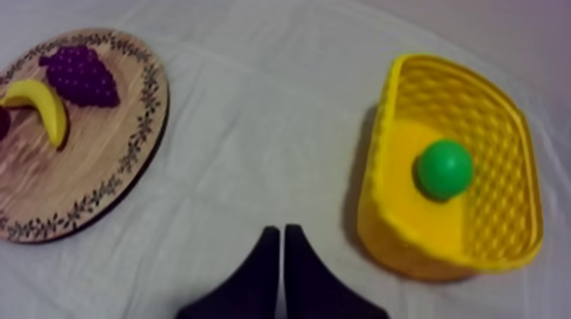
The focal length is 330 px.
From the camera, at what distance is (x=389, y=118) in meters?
0.25

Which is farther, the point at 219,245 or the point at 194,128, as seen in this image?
the point at 194,128

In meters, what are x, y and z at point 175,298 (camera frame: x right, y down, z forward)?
(-0.104, 0.119, 0.255)

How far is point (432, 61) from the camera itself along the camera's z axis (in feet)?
1.02

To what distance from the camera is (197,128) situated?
0.34 metres

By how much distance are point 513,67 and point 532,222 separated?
0.38 meters

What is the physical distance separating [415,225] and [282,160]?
0.15 m

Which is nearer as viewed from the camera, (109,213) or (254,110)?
(109,213)

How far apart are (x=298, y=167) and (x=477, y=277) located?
0.24 m

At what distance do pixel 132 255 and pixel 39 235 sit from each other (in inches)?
4.00

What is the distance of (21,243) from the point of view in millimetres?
235

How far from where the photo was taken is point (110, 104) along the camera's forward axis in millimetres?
324

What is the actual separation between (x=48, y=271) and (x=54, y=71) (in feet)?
0.72

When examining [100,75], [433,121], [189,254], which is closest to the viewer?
[189,254]

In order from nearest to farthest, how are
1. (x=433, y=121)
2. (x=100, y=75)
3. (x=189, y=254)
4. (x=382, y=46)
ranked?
1. (x=189, y=254)
2. (x=100, y=75)
3. (x=433, y=121)
4. (x=382, y=46)

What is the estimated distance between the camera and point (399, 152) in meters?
0.36

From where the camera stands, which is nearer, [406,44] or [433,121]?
[433,121]

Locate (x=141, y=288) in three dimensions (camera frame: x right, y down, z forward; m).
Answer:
(-0.135, 0.113, 0.252)

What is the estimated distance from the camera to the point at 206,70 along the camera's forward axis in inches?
14.81

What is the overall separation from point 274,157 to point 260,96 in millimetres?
80

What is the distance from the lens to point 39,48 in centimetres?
34.7

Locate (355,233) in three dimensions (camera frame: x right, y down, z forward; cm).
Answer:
(5.9, 7.1, 31.3)

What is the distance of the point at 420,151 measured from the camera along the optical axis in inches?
14.64
